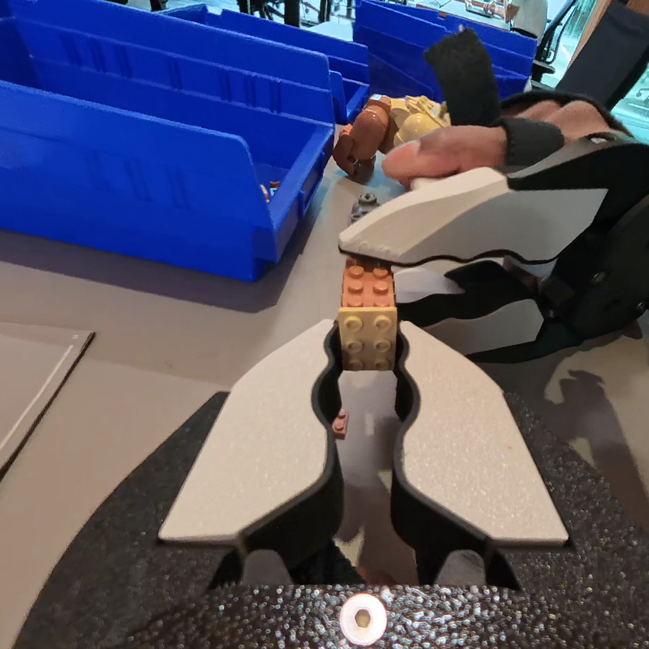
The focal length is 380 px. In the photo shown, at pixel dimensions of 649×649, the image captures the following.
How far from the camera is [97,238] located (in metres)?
0.289

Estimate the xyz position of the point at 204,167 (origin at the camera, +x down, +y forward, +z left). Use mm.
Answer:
(-82, 225, 61)

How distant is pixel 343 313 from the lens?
114 mm

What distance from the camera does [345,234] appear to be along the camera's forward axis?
0.430 feet

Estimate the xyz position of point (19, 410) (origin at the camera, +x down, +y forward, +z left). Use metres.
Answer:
(0.043, 0.200, 0.144)

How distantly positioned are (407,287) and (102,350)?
17.6 cm

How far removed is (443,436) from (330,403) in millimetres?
35

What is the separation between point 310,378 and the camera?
9.8 cm

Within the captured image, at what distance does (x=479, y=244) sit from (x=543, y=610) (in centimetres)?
11.0

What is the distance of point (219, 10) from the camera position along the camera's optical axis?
71.8 cm

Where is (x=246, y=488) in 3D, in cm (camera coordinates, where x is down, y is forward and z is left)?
(3.0, 6.9, 1.4)

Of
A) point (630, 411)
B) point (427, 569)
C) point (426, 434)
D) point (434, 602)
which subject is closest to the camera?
point (434, 602)

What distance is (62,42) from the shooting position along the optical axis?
0.399 metres

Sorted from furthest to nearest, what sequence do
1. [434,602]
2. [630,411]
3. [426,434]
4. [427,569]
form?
1. [630,411]
2. [427,569]
3. [426,434]
4. [434,602]

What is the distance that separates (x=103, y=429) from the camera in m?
0.197

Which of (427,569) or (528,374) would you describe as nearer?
(427,569)

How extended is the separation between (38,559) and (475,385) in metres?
0.179

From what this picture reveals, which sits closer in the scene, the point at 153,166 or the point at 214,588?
the point at 214,588

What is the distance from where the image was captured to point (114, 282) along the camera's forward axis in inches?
10.89

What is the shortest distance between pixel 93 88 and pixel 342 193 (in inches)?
10.00

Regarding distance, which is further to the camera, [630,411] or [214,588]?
[630,411]

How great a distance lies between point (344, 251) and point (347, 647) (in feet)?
0.361

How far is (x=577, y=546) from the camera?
0.053 metres
